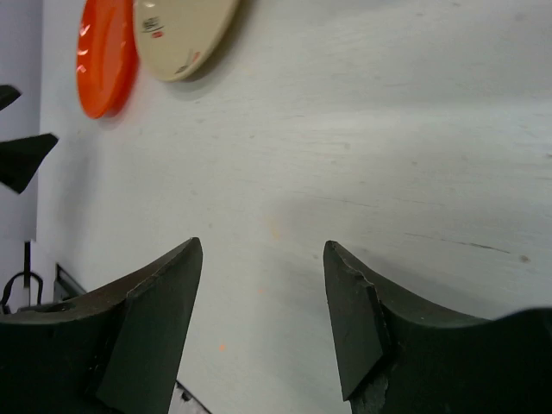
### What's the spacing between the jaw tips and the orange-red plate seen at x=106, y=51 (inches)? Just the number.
14.7

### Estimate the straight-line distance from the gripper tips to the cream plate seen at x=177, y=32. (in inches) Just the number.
8.7

